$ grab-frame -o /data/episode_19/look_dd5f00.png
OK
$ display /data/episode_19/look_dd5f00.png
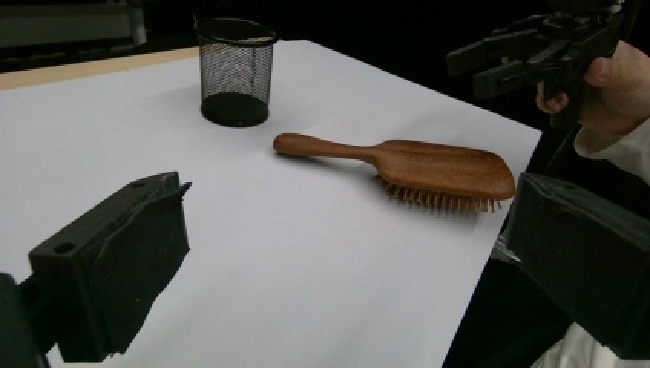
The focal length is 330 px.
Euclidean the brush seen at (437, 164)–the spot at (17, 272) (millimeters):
331
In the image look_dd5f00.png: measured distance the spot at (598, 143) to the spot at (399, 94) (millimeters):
296
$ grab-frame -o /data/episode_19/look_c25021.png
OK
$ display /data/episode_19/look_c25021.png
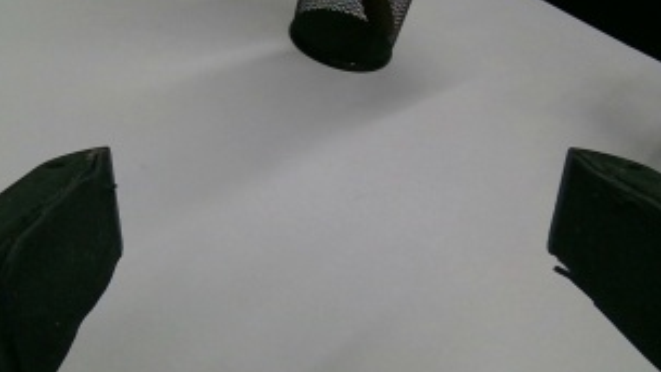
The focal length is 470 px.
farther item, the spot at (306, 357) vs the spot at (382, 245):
spot at (382, 245)
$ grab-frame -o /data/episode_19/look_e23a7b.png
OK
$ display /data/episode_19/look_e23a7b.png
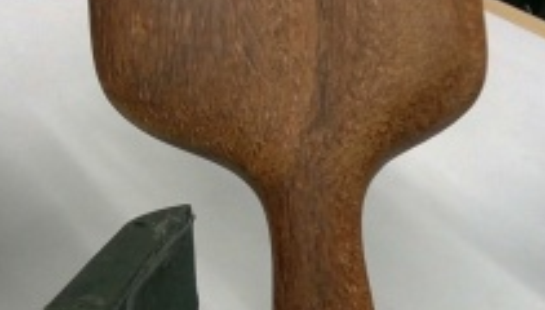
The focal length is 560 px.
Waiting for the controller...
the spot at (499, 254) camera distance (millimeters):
230
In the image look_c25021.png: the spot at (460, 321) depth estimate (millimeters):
217
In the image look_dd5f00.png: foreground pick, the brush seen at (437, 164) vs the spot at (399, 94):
brush seen at (437, 164)
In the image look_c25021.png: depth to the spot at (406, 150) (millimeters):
295
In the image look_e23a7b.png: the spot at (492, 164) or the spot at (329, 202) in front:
spot at (329, 202)
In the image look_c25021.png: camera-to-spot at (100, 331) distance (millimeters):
168
